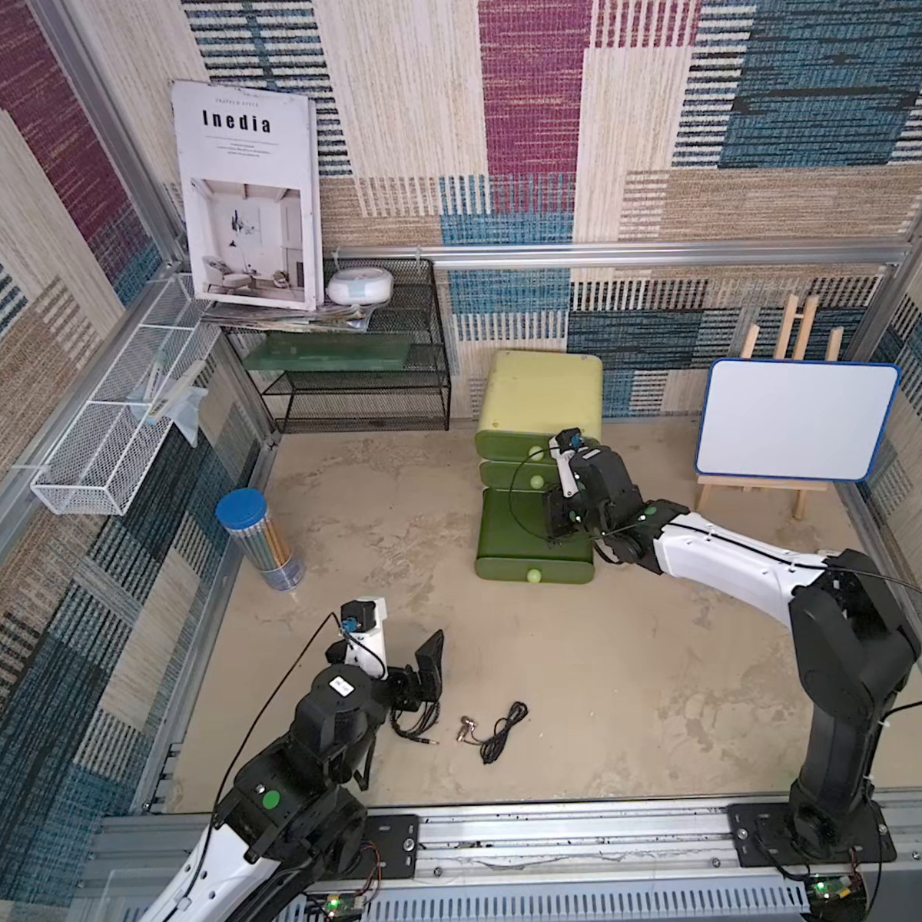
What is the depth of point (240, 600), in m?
0.994
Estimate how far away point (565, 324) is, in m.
1.097
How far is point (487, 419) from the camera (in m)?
0.935
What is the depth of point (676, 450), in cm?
119.6
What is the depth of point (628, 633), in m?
0.933
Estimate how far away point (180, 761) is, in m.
0.838
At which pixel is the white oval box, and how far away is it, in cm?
(356, 286), 87.6 cm
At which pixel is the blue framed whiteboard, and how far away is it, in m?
(761, 409), 0.993 m
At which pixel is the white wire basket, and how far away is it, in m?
(97, 469), 0.711 m
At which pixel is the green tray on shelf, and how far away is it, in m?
(278, 352), 1.000 m
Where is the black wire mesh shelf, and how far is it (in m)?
(359, 297), 0.880 m
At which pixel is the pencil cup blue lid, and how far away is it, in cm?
(243, 512), 85.4 cm
